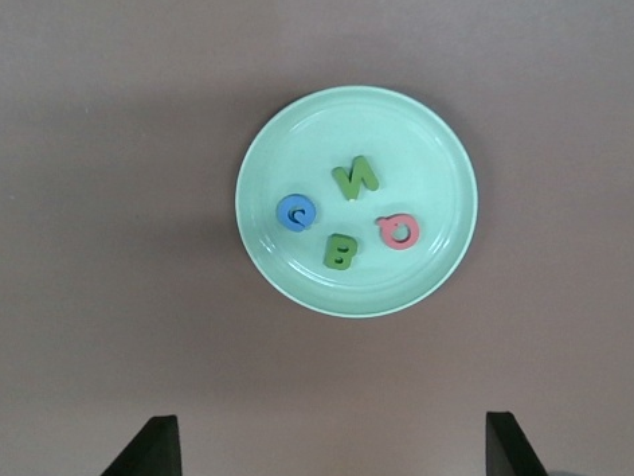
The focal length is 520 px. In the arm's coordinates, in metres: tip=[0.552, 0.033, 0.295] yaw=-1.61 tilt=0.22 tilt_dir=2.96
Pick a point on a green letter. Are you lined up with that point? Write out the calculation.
Green letter: at (361, 174)
Spot straight below the gripper: (360, 190)
Gap right in the image ≈ 0.001 m
Gap up in the image ≈ 0.014 m
Image right, in the arm's axes = (cos(yaw), sin(yaw)) = (cos(-1.61), sin(-1.61)) = (-0.039, -0.999)
Image up, in the arm's axes = (-sin(yaw), cos(yaw)) = (0.999, -0.039)
Move = gap right * image right + gap up * image up = 0.001 * (-0.039, -0.999) + 0.014 * (0.999, -0.039) = (0.014, -0.002) m
Target = tip + move = (0.552, 0.033) + (0.014, -0.002) = (0.566, 0.031) m
Distance to move = sqrt(0.014^2 + (-0.002)^2) = 0.014 m
Lined up (within 0.02 m)? 0.014 < 0.02, so yes
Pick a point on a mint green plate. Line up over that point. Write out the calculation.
Mint green plate: at (415, 156)
Spot straight below the gripper: (360, 190)
Gap right in the image ≈ 0.046 m
Gap up in the image ≈ 0.028 m
Image right, in the arm's axes = (cos(yaw), sin(yaw)) = (cos(-1.61), sin(-1.61)) = (-0.039, -0.999)
Image up, in the arm's axes = (-sin(yaw), cos(yaw)) = (0.999, -0.039)
Move = gap right * image right + gap up * image up = 0.046 * (-0.039, -0.999) + 0.028 * (0.999, -0.039) = (0.026, -0.047) m
Target = tip + move = (0.552, 0.033) + (0.026, -0.047) = (0.578, -0.014) m
Distance to move = sqrt(0.026^2 + (-0.047)^2) = 0.054 m
Lined up before moving (within 0.02 m)? 0.054 >= 0.02, so no
